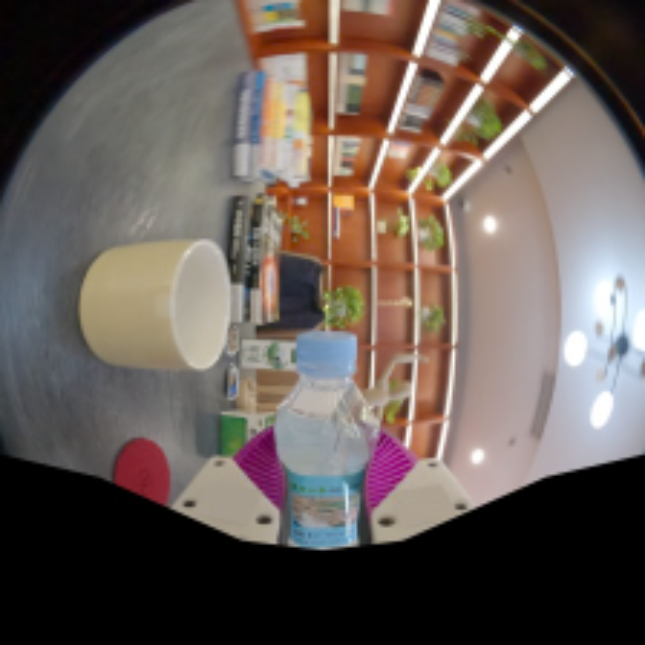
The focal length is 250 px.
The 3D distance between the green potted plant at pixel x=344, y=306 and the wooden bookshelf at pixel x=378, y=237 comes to 855 mm.
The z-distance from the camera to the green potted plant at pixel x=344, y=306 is 2296 mm.
